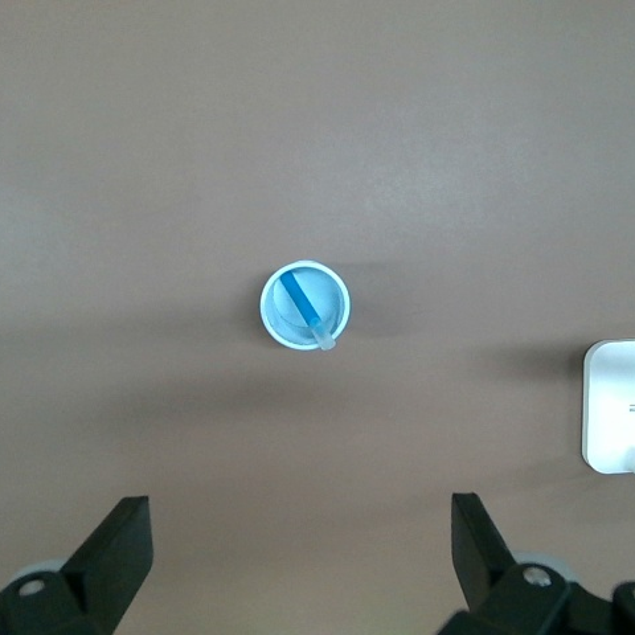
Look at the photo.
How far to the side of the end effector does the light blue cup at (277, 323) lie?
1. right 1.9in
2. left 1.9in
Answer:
2
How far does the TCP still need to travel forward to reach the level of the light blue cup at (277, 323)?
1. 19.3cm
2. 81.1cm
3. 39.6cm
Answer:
3
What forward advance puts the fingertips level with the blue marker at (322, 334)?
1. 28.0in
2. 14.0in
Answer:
2
